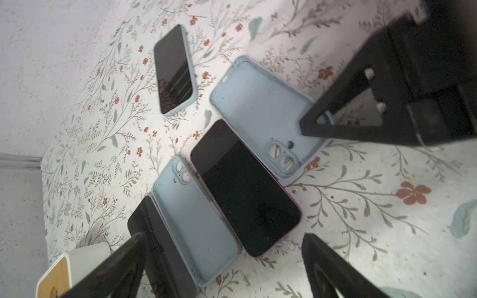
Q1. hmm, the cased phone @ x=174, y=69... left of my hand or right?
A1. left

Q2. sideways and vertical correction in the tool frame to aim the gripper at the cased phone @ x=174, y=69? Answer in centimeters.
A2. left by 8.6, up by 7.1

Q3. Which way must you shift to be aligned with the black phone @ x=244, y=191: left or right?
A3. right

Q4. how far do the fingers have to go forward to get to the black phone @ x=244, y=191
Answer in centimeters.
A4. 8.7

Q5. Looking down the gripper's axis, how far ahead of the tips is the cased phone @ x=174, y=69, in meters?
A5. 0.237

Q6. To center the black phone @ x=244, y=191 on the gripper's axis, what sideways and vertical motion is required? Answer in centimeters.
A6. right by 2.0, down by 4.0

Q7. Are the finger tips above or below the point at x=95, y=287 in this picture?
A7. above

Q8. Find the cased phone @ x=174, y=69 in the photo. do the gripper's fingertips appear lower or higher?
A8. lower

